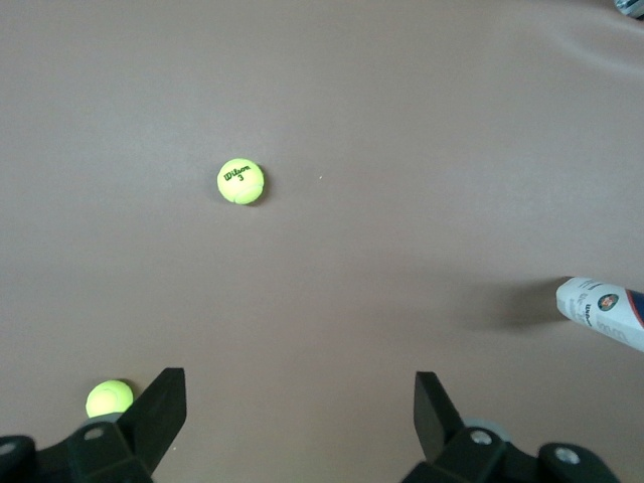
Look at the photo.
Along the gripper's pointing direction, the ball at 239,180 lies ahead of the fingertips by 41.7 cm.
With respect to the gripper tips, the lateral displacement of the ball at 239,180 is 11.5 cm to the left.
